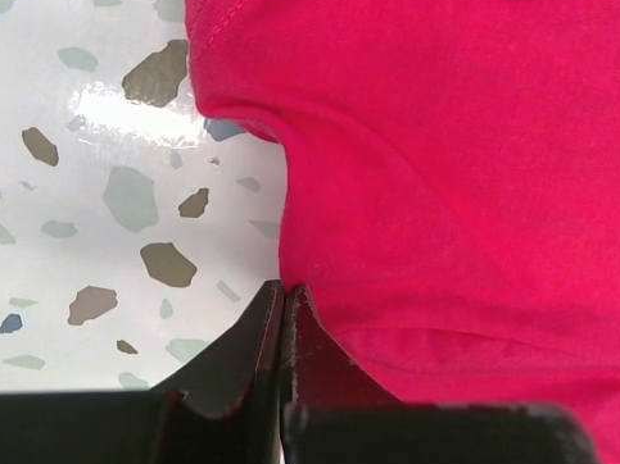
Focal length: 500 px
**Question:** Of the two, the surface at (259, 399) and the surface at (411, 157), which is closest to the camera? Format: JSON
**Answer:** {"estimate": "surface at (259, 399)"}

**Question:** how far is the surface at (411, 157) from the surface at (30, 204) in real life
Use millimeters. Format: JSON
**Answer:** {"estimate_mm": 131}

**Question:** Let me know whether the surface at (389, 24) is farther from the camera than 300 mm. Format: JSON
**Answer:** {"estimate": false}

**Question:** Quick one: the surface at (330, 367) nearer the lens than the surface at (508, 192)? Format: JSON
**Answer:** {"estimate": true}

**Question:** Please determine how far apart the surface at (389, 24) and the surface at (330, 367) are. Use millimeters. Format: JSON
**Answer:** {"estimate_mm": 113}

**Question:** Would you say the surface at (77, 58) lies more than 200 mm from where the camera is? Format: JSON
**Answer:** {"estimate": false}

